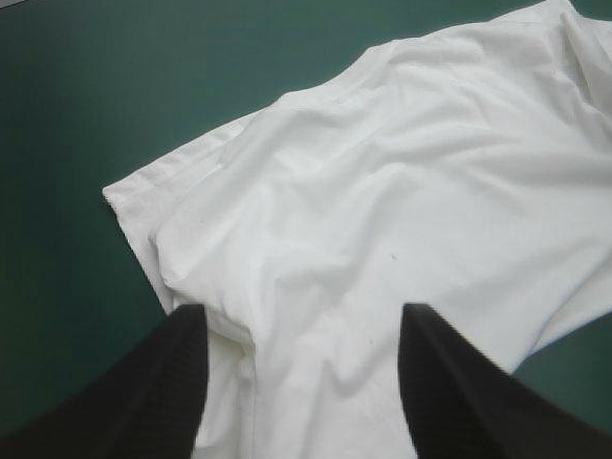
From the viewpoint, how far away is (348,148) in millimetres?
485

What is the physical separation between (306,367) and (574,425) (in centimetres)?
33.0

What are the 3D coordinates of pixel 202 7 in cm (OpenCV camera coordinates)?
(-10.9, -23.5, 53.9)

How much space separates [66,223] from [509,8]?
0.510 m

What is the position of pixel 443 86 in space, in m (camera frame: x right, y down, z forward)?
(0.139, -0.145, 0.519)

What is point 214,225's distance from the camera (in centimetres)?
43.7

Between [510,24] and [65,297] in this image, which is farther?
[510,24]

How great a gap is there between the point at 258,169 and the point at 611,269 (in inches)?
12.68

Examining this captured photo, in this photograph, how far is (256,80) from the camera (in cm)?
50.9

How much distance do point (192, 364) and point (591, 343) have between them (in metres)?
0.420

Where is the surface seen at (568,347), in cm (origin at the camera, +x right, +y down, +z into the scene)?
(21.2, 9.5, 43.0)

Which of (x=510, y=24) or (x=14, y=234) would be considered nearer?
(x=14, y=234)

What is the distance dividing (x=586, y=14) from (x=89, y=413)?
2.189 ft

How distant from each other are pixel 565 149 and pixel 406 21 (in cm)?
21.1

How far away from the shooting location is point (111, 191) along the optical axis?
440 mm

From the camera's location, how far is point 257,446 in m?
0.361

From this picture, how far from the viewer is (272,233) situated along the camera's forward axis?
43.9 centimetres

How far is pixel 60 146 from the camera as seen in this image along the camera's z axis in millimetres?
463

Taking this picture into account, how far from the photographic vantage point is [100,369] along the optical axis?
39.4cm

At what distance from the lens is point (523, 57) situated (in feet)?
1.778
